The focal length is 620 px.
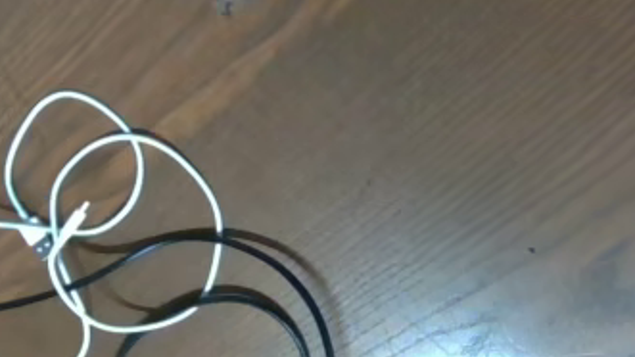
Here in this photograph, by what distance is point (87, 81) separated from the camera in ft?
1.197

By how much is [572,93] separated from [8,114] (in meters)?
0.321

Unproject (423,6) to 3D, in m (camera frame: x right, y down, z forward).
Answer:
(0.053, -0.086, 0.328)

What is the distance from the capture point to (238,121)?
0.351 metres

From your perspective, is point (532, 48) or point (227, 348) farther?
point (227, 348)

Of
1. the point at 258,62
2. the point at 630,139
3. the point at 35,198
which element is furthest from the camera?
the point at 35,198

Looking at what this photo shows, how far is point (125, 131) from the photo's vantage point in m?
0.362

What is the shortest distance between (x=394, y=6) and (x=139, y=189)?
0.175 m

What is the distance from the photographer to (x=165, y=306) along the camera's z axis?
369mm

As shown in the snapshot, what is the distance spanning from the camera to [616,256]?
322 mm

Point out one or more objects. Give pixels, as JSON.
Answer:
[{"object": "white cable", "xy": [66, 96]}]

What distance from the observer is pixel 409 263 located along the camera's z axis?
341mm

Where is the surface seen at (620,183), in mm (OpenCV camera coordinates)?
(149, 3, 319)

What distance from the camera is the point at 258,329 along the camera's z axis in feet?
1.179

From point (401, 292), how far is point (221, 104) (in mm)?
145

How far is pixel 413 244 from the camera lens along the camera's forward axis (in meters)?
0.339

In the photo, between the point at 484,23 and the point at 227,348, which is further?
the point at 227,348

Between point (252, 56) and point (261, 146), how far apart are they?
0.049m
